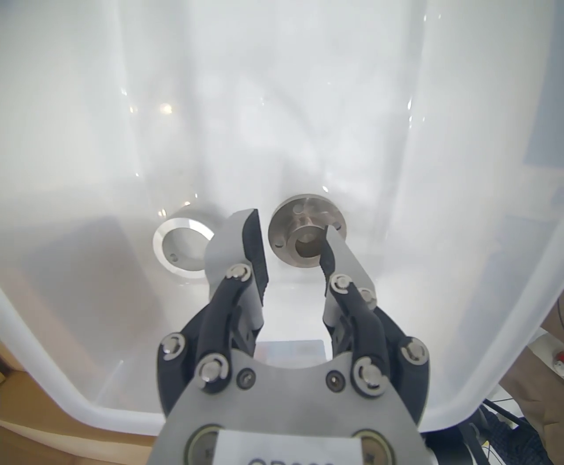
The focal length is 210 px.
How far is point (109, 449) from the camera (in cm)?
18.0
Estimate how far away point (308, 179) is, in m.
0.138
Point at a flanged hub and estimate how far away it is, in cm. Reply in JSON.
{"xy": [303, 214], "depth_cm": 14.0}
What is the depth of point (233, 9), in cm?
10.1
